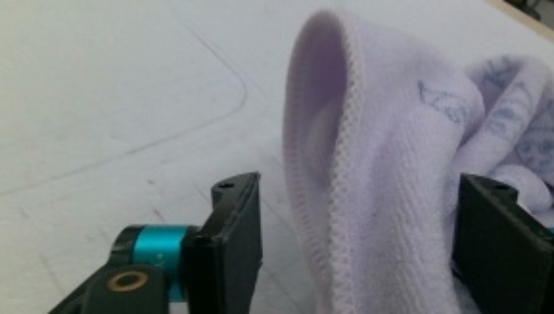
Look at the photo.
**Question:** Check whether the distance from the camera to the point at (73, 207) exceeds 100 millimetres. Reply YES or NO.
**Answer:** YES

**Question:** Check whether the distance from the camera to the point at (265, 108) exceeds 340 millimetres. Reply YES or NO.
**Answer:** NO

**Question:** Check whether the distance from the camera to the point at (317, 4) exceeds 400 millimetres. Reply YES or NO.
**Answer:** NO

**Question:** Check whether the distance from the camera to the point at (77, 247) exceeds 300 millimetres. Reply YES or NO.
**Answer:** NO

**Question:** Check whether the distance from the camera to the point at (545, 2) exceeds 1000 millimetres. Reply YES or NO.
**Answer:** YES

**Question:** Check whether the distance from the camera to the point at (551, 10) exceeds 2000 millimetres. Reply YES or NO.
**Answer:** YES

